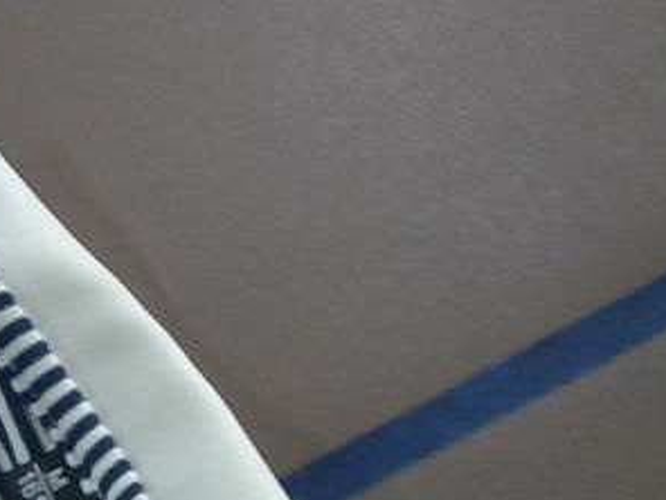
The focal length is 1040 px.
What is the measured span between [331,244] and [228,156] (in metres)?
0.034

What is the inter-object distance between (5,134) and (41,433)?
0.282 ft

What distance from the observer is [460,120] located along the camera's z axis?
0.759 feet

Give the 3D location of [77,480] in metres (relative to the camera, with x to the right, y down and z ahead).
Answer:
(-0.049, 0.044, 0.196)

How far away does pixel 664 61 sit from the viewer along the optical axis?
9.01 inches

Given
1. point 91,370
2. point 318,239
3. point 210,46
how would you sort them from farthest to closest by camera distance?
point 210,46, point 318,239, point 91,370

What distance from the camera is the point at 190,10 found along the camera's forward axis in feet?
0.845

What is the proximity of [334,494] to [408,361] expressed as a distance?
30 millimetres

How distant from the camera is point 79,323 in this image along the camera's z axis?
0.672ft

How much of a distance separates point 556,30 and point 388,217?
0.058 m

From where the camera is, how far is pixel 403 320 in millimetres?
214

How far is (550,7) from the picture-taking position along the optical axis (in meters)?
0.240

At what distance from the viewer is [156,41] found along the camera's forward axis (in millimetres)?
255

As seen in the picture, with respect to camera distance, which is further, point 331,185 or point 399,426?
point 331,185

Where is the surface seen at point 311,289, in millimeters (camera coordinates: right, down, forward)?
(-5, 8, 220)

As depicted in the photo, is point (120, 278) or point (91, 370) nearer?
point (91, 370)

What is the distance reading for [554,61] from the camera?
0.766 feet

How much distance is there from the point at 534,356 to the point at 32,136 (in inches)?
5.11

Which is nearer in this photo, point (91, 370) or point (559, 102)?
point (91, 370)

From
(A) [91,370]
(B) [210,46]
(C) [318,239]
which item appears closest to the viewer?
(A) [91,370]

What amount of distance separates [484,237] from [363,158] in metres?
0.033

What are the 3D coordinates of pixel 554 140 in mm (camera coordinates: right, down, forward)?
(46, -23, 225)

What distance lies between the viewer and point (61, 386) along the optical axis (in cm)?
20.2
